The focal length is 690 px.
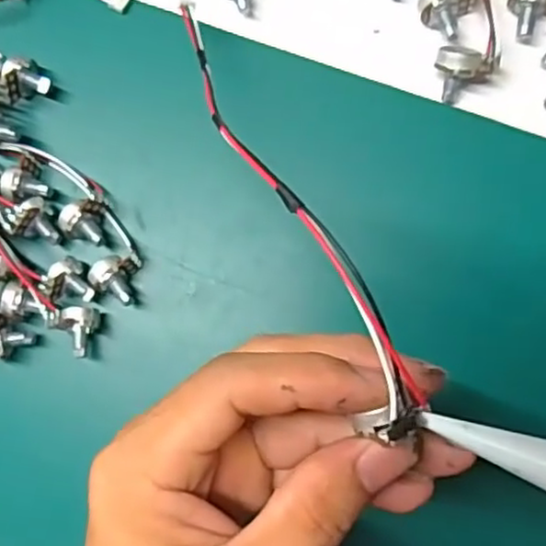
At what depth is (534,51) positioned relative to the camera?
0.288 metres

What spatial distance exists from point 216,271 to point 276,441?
0.106 meters

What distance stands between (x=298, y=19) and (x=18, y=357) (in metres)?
0.190

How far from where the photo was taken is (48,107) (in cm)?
30.5

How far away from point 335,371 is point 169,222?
5.60 inches

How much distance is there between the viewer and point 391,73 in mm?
293

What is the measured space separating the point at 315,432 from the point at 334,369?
0.031m

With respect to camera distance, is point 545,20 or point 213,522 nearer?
point 213,522

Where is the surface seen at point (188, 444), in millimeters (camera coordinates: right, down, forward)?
(-21, 43, 172)

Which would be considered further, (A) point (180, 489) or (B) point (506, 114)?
(B) point (506, 114)

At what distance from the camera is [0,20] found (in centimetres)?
31.6

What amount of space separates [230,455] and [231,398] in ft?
0.112

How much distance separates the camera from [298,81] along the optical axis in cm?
30.0

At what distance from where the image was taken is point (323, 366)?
173mm

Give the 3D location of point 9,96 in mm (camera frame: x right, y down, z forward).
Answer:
(-116, -78, 293)

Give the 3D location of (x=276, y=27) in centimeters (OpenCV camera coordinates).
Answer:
(0.1, -10.6, 29.8)

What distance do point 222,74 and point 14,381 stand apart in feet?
0.533

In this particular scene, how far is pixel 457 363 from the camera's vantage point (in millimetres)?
282

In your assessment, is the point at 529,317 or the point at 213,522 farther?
the point at 529,317

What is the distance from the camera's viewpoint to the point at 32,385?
292mm

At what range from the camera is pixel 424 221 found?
291 millimetres
